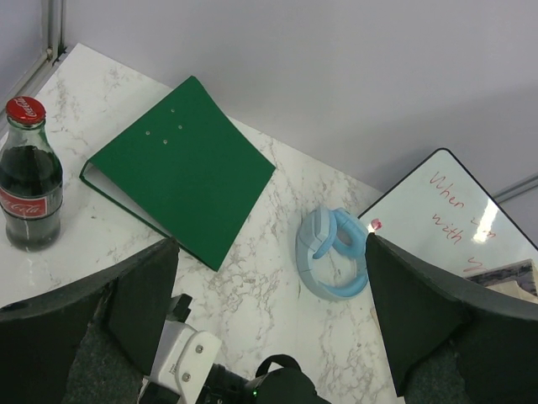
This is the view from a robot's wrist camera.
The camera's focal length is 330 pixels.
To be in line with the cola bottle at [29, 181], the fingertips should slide 253 millimeters left.
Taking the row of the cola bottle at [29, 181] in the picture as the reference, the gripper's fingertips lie below it.
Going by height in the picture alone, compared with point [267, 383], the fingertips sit higher.
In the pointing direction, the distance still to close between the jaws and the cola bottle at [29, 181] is 154 millimeters.
